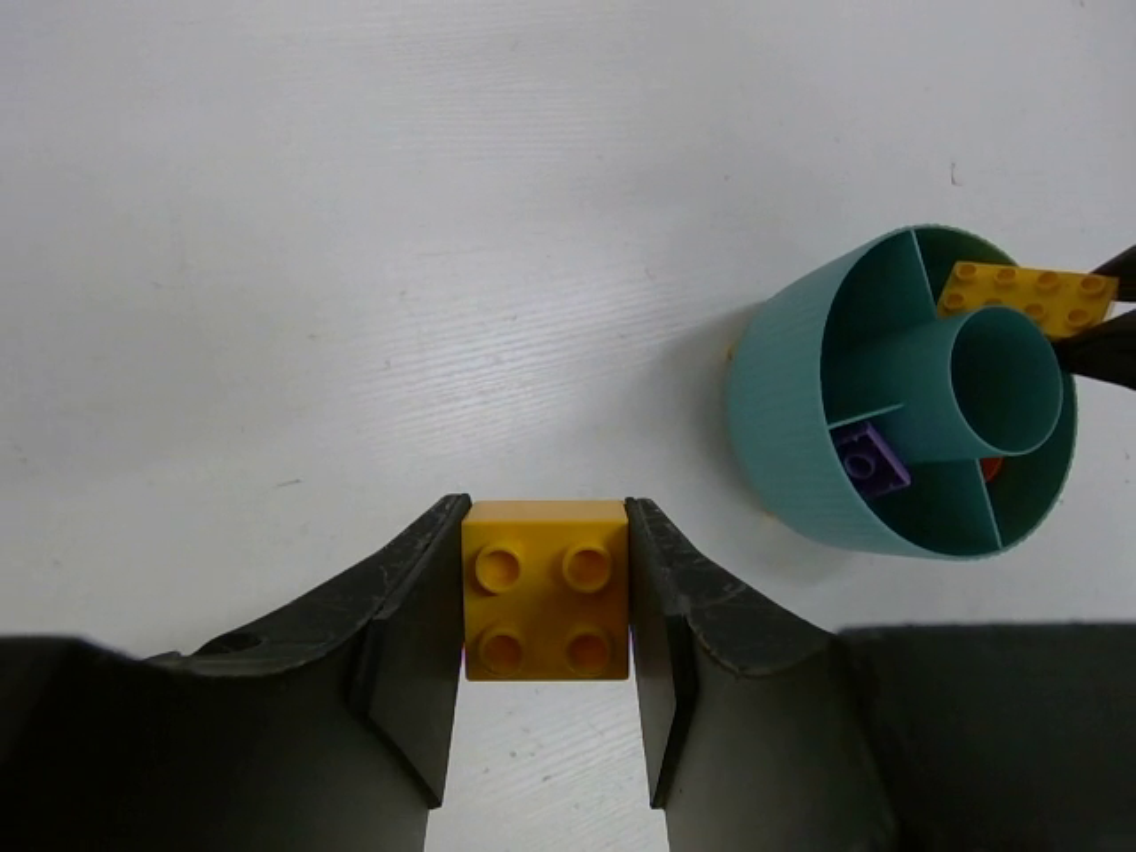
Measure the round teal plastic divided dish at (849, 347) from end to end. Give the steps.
True size: about 14.4 cm
Endpoints: (827, 264), (973, 556)
Apparent size = sqrt((973 - 827)^2 + (556 - 264)^2) = 326 px
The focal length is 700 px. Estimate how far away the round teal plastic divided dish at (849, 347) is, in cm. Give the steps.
Distance = focal length * true size / apparent size = 700 * 14.4 / 326 = 30.9 cm
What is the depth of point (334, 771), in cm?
6.5
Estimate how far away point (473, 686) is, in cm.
31.4
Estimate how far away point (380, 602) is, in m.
0.089
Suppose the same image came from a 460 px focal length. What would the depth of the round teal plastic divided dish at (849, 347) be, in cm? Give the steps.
Distance = focal length * true size / apparent size = 460 * 14.4 / 326 = 20.3 cm
